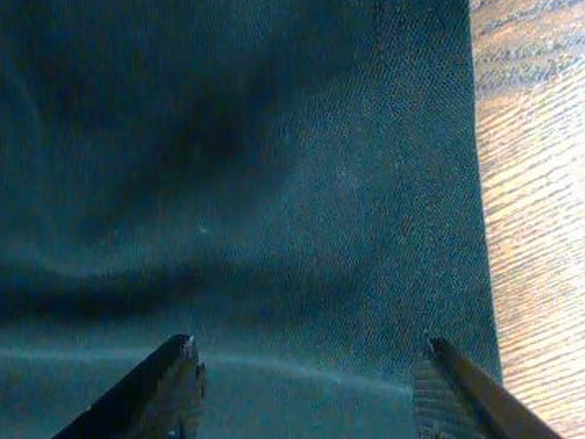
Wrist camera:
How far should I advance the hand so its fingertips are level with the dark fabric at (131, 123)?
0.084 meters forward.
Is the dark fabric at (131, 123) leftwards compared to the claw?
yes
